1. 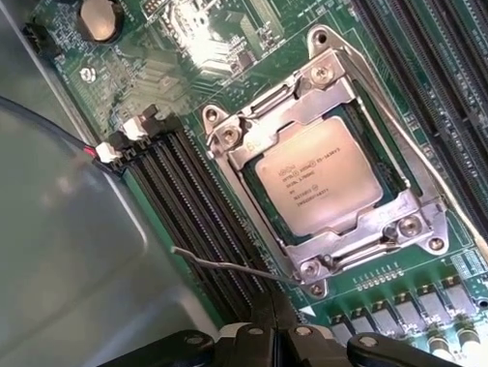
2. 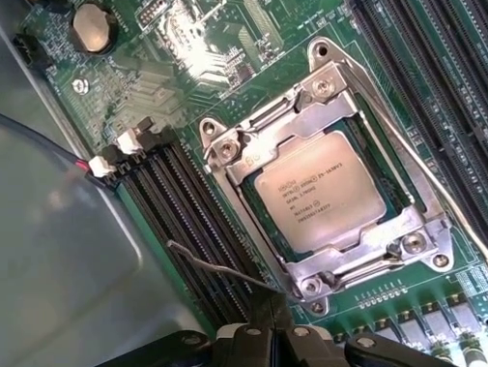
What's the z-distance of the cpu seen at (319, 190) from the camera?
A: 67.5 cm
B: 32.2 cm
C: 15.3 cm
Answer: C
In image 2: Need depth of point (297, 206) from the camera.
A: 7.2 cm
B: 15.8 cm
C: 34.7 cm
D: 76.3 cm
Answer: B
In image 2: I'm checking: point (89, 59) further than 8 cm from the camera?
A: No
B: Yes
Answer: B
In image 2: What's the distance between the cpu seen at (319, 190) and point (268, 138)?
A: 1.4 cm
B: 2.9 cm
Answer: B
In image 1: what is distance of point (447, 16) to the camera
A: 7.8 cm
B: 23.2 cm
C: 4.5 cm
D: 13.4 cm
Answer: D
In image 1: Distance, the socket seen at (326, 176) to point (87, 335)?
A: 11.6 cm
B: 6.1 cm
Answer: A
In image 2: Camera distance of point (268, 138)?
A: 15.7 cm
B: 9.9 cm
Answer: A
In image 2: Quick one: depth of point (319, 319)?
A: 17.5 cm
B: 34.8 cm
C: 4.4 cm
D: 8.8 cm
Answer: A
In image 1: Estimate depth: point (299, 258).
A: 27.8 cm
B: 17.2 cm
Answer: B
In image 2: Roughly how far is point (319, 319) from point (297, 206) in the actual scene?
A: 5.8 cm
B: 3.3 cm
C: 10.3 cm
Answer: A
